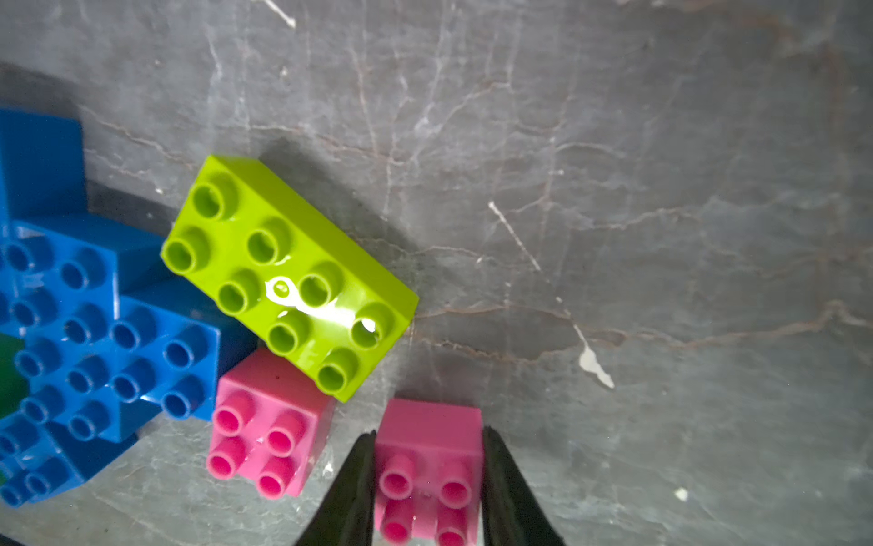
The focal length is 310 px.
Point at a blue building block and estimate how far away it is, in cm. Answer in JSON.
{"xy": [180, 342], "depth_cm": 8.3}
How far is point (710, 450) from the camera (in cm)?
9.9
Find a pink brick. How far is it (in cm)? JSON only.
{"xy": [274, 412], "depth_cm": 9.1}
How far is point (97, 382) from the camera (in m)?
0.092
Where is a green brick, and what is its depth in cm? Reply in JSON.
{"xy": [283, 271], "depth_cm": 8.0}
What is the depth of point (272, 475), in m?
0.090
